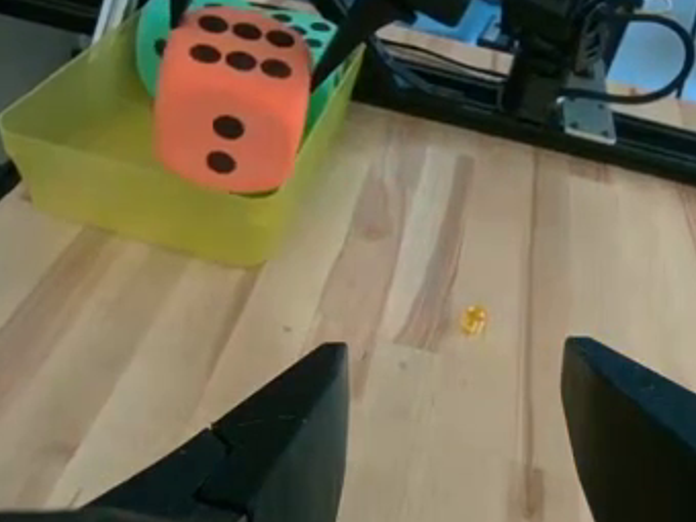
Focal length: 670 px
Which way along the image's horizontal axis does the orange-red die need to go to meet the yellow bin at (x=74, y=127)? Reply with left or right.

left

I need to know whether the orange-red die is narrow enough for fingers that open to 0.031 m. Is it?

no

